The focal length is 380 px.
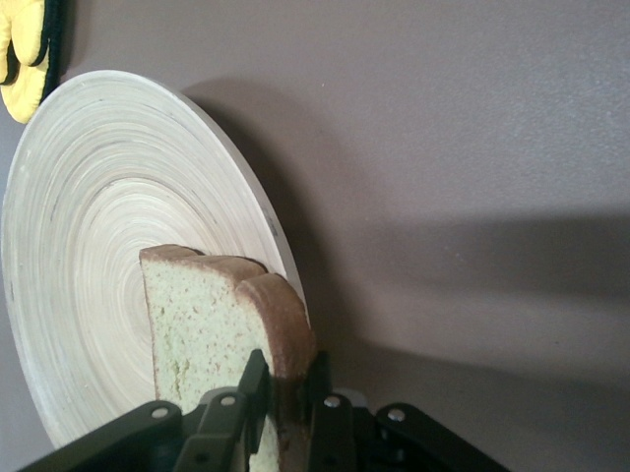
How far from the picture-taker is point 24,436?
18.03 inches

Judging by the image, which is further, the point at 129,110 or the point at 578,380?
the point at 129,110

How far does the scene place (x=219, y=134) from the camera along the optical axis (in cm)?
16.6

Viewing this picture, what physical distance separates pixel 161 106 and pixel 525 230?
0.168 metres

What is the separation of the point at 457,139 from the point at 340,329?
0.327 ft

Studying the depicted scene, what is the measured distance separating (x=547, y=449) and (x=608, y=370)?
38mm

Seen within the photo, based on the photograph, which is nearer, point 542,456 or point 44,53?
point 542,456

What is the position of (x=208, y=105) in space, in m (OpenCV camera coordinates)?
(-0.063, -0.076, 0.219)

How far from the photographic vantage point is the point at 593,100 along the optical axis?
118 mm

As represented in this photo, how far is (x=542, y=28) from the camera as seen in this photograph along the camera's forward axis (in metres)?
0.123

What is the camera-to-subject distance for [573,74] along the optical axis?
120 millimetres

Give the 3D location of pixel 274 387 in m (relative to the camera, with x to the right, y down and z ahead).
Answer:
(-0.015, 0.053, 0.134)

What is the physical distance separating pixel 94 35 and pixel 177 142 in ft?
0.554

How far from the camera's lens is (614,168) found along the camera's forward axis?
117mm

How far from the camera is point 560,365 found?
0.131 metres

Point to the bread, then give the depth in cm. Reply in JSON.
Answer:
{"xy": [212, 315], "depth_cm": 16.6}

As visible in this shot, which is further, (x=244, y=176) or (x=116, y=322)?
(x=116, y=322)

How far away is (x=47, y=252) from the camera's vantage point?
294 millimetres
